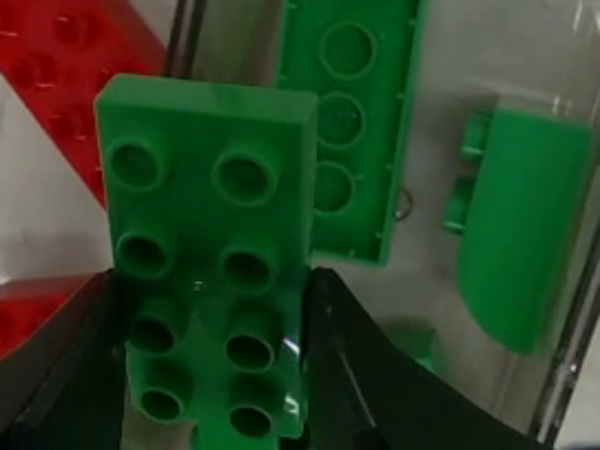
Please estimate the real-world length of the dark green plastic brick at (x=514, y=213), taking its longest visible dimension. In m, please. No need to be exact. Answer in a sentence.
Taking its longest dimension, the dark green plastic brick at (x=514, y=213) measures about 0.04 meters.
Could you tell me whether the dark green plastic brick at (x=514, y=213) would fit into a gap 0.06 meters wide?
yes
